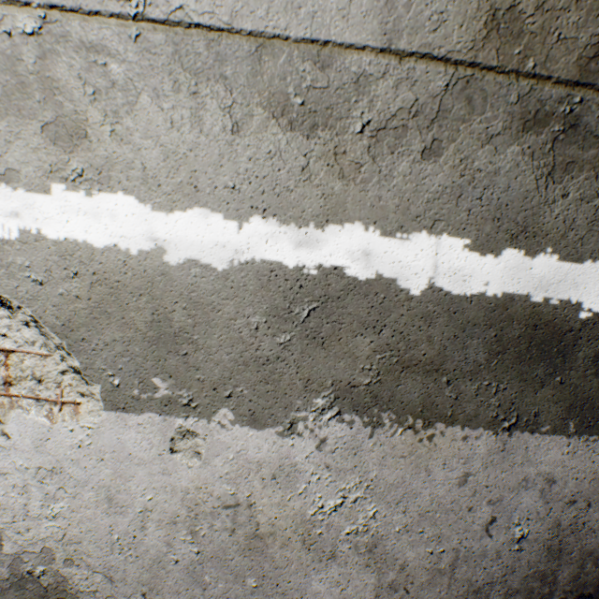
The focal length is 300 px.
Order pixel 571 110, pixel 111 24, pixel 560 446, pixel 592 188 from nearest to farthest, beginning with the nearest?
pixel 111 24 < pixel 571 110 < pixel 592 188 < pixel 560 446

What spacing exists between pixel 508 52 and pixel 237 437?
118 centimetres

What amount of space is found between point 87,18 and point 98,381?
35.0 inches

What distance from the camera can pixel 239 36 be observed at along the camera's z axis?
26.7 inches

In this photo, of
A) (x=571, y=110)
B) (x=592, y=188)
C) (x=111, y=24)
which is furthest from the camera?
(x=592, y=188)

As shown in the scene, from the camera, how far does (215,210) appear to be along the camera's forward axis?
2.53ft

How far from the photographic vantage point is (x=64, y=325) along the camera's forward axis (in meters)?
0.83

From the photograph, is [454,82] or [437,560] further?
[437,560]

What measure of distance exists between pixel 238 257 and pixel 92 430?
66cm

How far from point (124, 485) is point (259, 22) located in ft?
4.13

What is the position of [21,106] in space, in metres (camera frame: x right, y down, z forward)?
(-0.68, -0.47, 0.73)

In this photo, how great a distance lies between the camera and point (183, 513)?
2.92 feet

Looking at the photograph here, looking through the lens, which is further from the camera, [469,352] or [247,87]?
[469,352]

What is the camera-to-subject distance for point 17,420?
862mm

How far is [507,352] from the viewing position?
2.79 feet

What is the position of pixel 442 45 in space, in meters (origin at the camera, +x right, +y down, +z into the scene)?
(0.32, -0.57, 0.67)

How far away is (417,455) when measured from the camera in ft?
2.89

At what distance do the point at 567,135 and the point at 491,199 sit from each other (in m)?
0.23

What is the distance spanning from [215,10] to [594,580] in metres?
1.95

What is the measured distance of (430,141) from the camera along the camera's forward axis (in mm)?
733

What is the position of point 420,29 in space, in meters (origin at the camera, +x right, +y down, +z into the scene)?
(0.27, -0.60, 0.66)

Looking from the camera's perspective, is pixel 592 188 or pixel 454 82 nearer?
pixel 454 82

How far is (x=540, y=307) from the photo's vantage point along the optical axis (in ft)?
2.74
